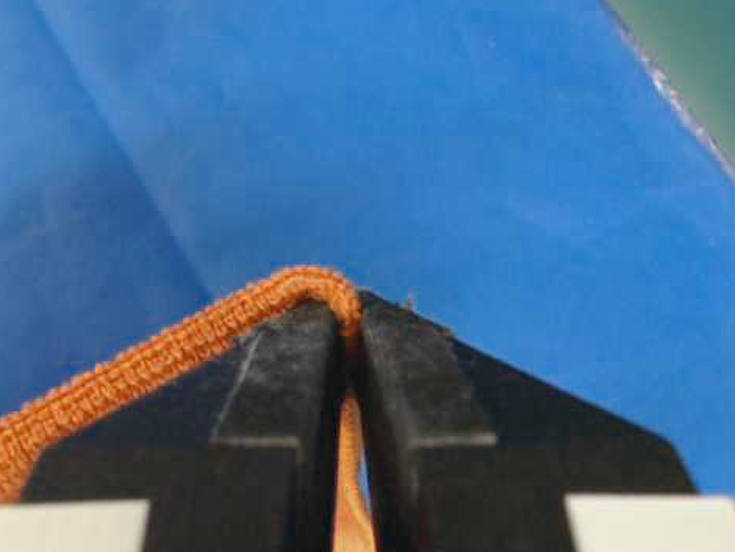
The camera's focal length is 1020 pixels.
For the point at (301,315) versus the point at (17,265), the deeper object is the point at (17,265).
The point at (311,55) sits 34 centimetres from the camera.
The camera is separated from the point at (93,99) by 33 centimetres.
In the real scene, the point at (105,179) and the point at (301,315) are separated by 20 centimetres, point to point.
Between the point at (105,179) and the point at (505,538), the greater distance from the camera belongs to the point at (105,179).
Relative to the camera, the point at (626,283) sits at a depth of 33 centimetres.
